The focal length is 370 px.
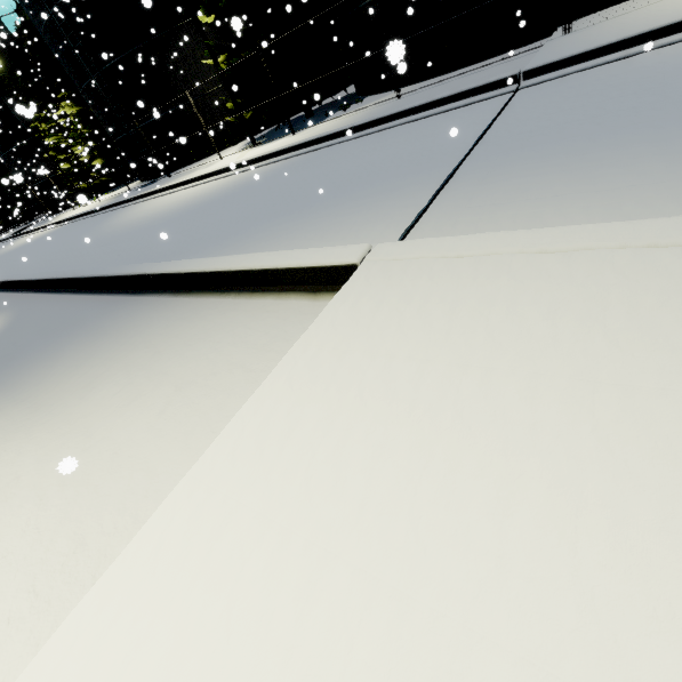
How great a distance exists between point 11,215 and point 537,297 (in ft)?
180

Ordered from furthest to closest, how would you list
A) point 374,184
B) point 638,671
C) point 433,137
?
1. point 433,137
2. point 374,184
3. point 638,671

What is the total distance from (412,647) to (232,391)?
2811 millimetres

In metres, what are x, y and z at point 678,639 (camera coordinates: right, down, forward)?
(1.01, 0.89, 1.09)

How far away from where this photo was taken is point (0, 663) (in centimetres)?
215

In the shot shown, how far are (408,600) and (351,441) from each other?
2.69ft

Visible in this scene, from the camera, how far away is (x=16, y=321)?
952 centimetres

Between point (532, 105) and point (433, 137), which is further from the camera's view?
point (433, 137)

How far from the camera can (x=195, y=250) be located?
7559 mm

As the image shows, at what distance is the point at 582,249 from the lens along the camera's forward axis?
2620mm

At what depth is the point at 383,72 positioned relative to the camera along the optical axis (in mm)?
15037

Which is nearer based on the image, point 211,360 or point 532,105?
point 211,360

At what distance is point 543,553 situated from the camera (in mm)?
1378

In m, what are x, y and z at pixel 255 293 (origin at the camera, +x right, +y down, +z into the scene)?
(-1.25, -0.71, 5.36)

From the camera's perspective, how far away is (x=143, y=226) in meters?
12.4

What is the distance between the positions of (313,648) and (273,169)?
12.4m

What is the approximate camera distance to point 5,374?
21.5ft

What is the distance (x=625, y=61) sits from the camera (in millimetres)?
6740

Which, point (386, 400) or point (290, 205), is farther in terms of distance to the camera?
point (290, 205)

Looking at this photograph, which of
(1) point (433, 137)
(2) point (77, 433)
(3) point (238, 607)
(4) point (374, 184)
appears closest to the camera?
(3) point (238, 607)

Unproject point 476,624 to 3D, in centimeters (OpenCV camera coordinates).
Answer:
(48, 100, 129)

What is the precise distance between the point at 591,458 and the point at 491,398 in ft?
1.70

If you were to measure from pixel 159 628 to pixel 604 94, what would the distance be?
833cm
